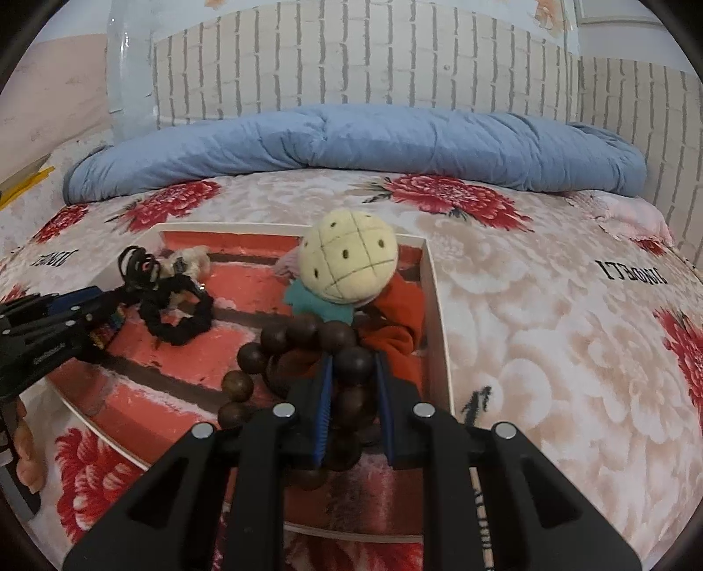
Q1. Is the point at (255, 287) in front of the point at (164, 341), as seen from the camera? Yes or no?
A1. No.

Q2. What distance separates the point at (399, 89) from the camera?
A2. Somewhere near 0.77 m.

Q3. how far is it the point at (429, 301) to the point at (475, 137)
A3. Just about 0.52 m.

